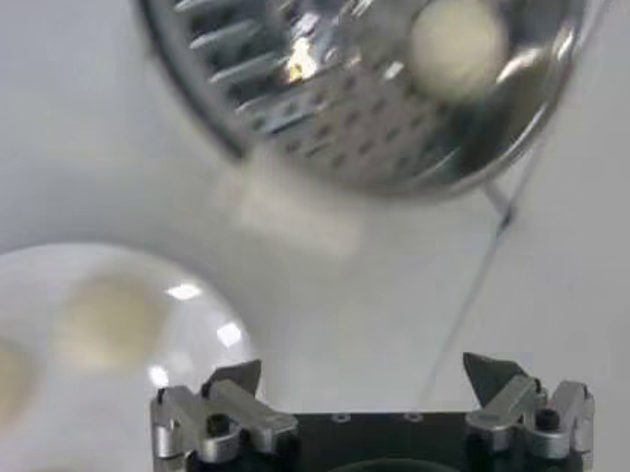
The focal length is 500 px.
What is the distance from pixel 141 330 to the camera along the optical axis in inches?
17.77

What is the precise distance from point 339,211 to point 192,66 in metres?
0.13

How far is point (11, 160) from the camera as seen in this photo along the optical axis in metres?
0.41

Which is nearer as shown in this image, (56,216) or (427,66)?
(427,66)

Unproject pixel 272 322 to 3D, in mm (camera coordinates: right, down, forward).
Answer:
(-42, 87, 505)

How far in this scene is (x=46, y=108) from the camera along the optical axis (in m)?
0.42

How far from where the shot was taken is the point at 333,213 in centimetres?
30.6

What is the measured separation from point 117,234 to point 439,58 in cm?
30.6

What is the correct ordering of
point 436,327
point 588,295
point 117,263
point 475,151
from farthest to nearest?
point 436,327 → point 588,295 → point 117,263 → point 475,151

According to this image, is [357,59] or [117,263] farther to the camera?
[117,263]

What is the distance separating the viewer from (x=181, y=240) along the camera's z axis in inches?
18.41

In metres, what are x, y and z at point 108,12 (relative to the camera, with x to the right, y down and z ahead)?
(-0.173, -0.187, 0.434)

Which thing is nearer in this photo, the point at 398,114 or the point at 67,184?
the point at 398,114

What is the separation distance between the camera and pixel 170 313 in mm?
452

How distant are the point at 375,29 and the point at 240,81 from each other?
0.11 meters

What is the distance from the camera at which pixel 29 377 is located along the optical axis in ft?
1.39

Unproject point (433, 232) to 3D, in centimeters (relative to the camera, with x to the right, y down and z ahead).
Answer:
(13.6, -0.3, 56.8)

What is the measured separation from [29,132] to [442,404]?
0.50 m

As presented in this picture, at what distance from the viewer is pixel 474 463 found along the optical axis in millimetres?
139

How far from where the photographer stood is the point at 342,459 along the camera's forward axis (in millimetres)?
143

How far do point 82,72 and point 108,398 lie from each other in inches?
11.08

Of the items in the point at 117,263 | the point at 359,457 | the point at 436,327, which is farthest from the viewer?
the point at 436,327

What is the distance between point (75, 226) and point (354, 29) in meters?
0.28
